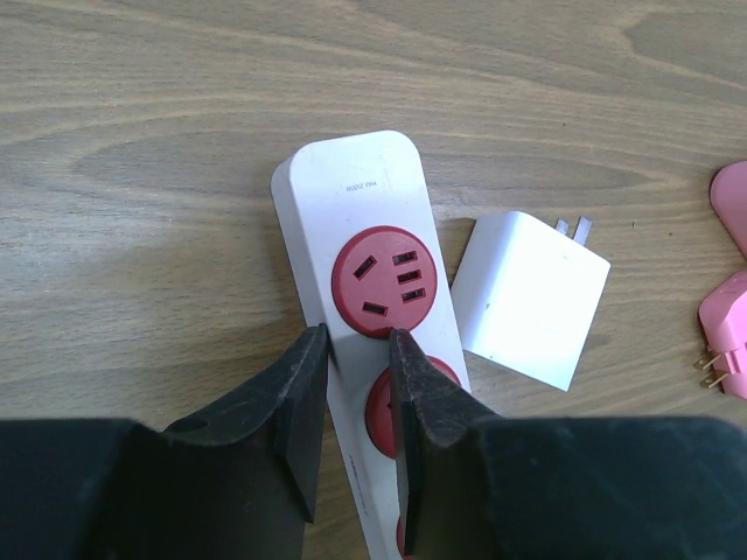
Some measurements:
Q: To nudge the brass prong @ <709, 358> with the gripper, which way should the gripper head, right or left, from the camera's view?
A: right
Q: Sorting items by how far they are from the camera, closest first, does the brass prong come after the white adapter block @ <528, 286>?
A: yes
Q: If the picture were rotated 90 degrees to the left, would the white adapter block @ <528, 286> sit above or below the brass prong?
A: below
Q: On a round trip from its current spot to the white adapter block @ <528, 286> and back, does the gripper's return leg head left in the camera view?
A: yes
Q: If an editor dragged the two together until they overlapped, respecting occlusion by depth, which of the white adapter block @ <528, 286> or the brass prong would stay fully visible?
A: the white adapter block
